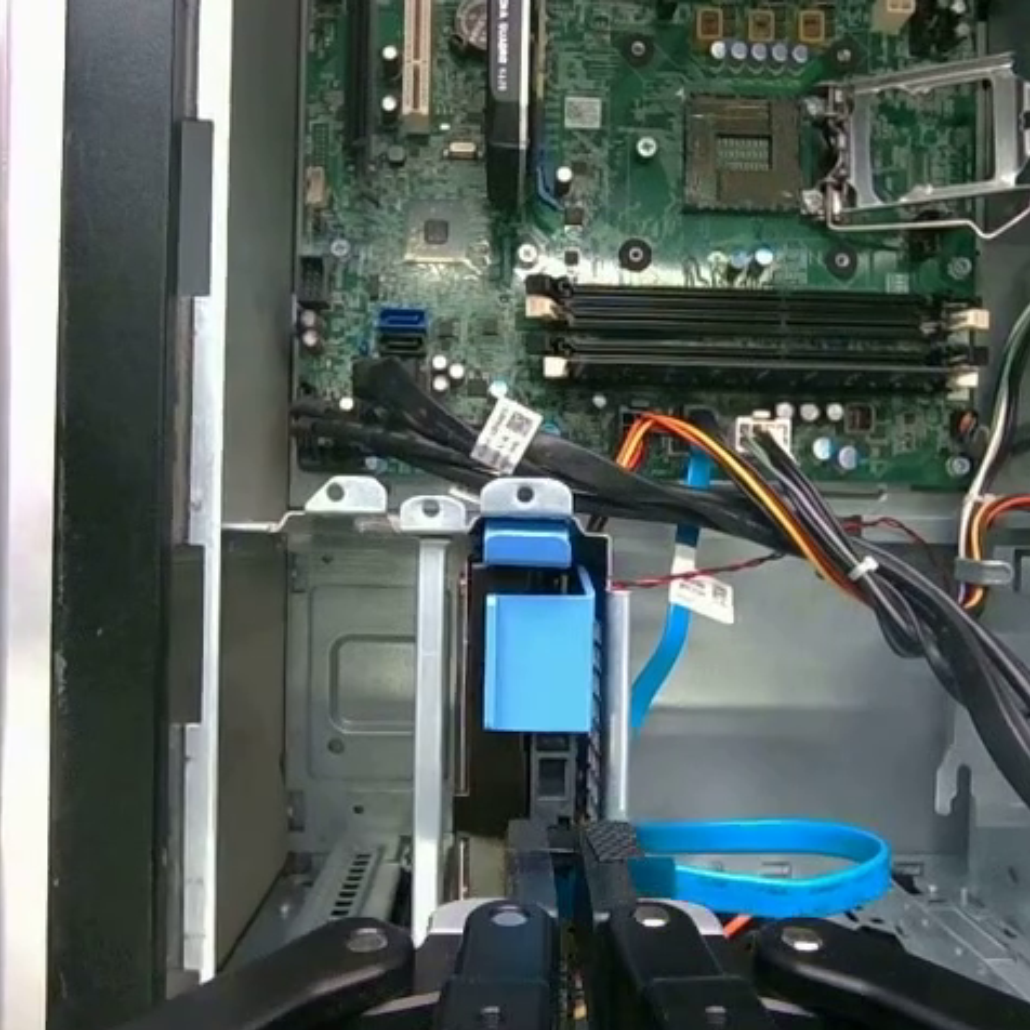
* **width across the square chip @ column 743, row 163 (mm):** 41
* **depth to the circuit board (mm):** 307
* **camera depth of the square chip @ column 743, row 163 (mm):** 307
